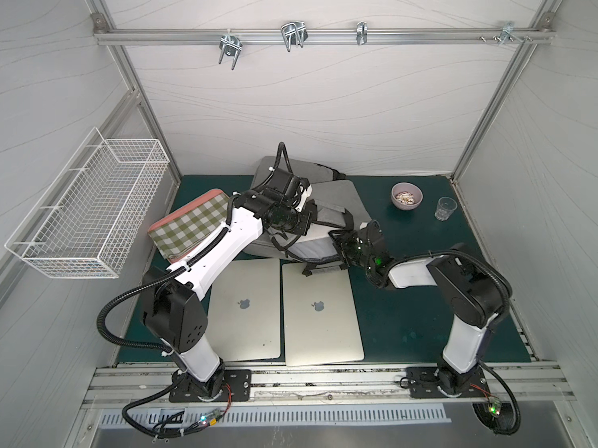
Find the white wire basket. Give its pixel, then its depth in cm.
(86, 223), 69.7 cm
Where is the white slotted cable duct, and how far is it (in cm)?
(272, 417), 71.8 cm
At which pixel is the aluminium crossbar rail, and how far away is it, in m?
(99, 37), 0.783 m
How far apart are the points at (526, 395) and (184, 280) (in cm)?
88.9
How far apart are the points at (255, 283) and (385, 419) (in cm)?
50.0
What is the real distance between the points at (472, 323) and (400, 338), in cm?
36.4
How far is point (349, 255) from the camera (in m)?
0.856
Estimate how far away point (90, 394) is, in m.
0.746
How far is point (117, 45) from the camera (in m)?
0.836
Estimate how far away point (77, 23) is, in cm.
73.4
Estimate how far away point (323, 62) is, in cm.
90.1
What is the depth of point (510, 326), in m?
0.867
